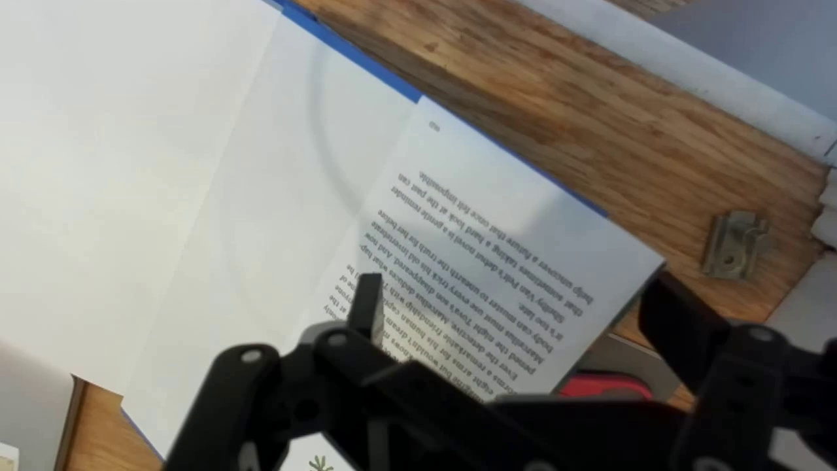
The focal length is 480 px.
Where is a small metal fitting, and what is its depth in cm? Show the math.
Position in the image: (732, 251)
Endpoints: (728, 279), (744, 210)
Span in the image = sqrt((744 - 728)^2 + (279 - 210)^2) = 71 px
Actual span: about 3.5 cm
Depth = focal length * actual span / span in the image = 480 * 3.5 / 71 = 23.7 cm
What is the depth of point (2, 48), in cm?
21.4
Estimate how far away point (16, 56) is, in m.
0.215
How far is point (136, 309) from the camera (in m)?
0.255
